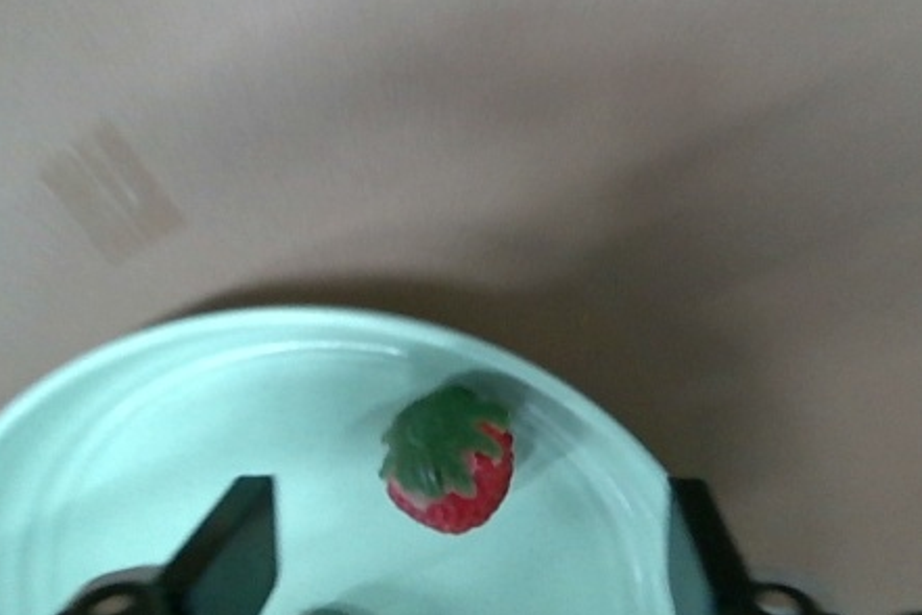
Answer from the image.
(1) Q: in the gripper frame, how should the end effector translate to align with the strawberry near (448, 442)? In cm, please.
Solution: Left by 0.6cm, then up by 0.8cm
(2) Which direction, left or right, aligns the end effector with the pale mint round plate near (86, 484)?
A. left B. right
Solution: A.
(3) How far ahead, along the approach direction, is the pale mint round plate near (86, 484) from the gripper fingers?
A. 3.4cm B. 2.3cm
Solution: A.
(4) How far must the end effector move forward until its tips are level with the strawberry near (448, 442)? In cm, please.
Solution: 1.6cm
